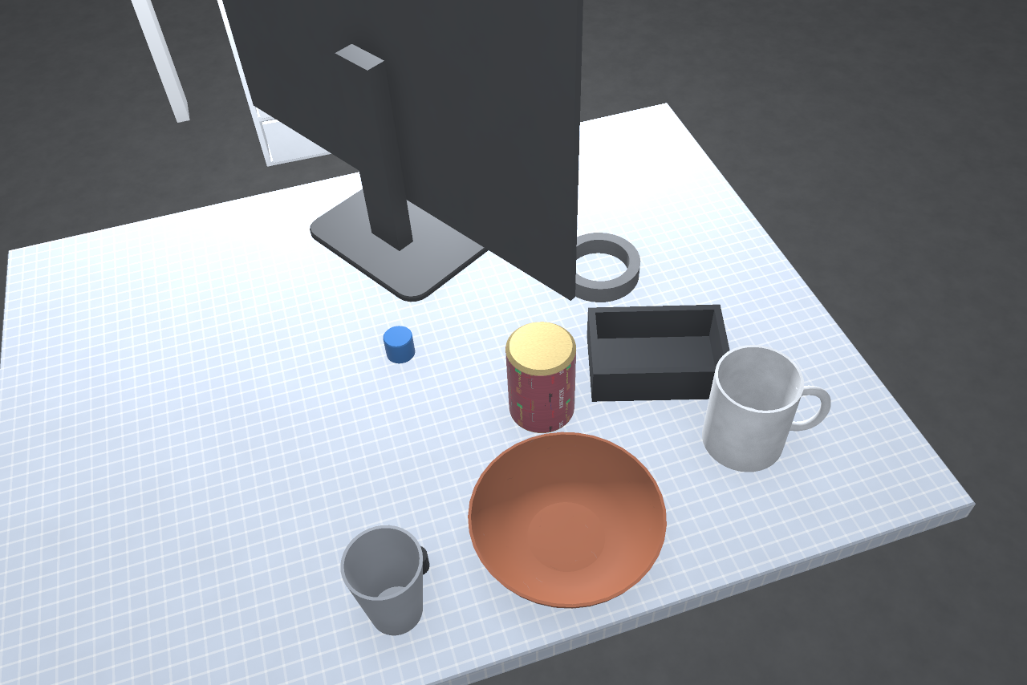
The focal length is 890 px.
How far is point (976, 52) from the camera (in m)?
2.85
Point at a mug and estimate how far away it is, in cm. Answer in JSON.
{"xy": [757, 389], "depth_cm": 97.6}
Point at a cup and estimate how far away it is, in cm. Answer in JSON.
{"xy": [384, 574], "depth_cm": 85.8}
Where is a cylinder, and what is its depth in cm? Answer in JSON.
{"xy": [399, 344], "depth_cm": 104.5}
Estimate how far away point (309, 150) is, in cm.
257.6
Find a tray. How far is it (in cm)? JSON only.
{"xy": [654, 348], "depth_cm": 106.5}
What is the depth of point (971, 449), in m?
1.88
